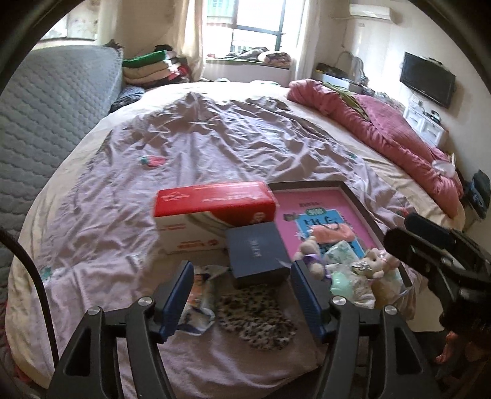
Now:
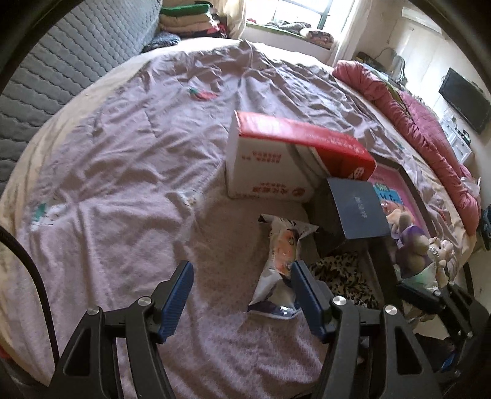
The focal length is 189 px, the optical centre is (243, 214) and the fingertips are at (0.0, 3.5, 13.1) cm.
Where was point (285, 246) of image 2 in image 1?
[193, 287]
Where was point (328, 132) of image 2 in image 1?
[229, 189]
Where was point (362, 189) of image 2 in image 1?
[262, 231]
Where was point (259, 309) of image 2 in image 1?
[183, 329]
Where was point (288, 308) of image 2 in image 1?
[201, 328]
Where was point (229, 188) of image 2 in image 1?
[164, 248]
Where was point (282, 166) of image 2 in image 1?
[189, 229]
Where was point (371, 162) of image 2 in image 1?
[270, 204]
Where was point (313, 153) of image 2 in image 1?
[207, 216]
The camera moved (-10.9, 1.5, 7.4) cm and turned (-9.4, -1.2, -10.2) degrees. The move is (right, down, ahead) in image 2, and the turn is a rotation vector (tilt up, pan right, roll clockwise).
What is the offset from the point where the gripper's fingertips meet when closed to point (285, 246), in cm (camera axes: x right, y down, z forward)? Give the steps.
Match in image 1: (193, 287)
Lens distortion: too large to triangulate
Depth ≈ 16.3 cm
Right of the camera ≈ 3.7 cm
Down from the camera ≈ 2.9 cm
From the fingertips = (right, down, depth) - fingertips = (3.7, 2.9, 16.3) - (0.0, 3.5, 13.1) = (3.7, -0.6, 3.2) cm
Would closing now pinch that exact spot? no
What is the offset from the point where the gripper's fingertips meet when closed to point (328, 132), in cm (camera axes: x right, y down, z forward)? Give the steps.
Match in image 1: (229, 189)
Lens distortion: too large to triangulate
Depth ≈ 20.2 cm
Right of the camera ≈ 10.6 cm
Down from the camera ≈ -10.2 cm
From the fingertips = (right, down, depth) - fingertips = (10.6, -10.2, 20.2) - (0.0, 3.5, 13.1) = (10.6, -13.7, 7.1) cm
Would closing now pinch that exact spot? no
